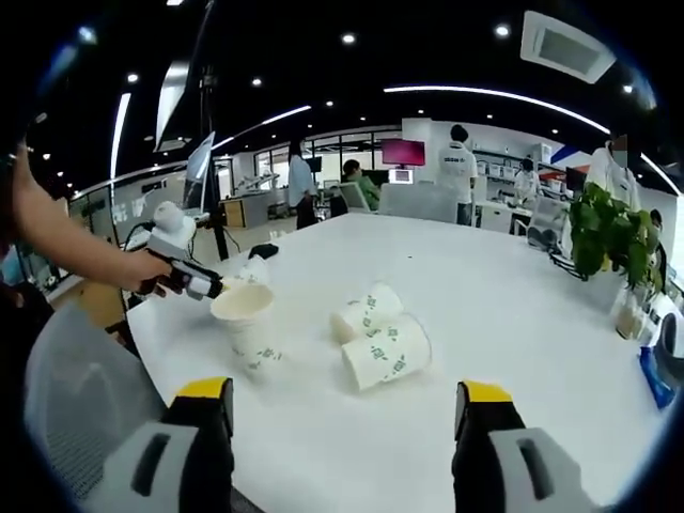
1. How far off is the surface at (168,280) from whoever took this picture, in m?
0.275
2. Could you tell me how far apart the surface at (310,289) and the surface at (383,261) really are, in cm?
22.3
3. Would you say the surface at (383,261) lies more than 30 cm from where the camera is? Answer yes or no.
Yes.
